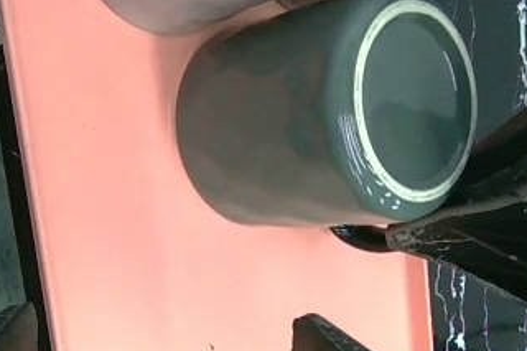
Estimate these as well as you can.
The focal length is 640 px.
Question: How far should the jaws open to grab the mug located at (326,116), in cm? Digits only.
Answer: 7.8

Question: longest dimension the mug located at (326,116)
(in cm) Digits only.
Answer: 11.5

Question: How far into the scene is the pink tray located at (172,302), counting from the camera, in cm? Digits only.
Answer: 27.3

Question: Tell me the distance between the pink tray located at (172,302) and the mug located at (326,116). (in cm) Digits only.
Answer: 10.5

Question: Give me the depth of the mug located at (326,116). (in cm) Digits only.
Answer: 21.1

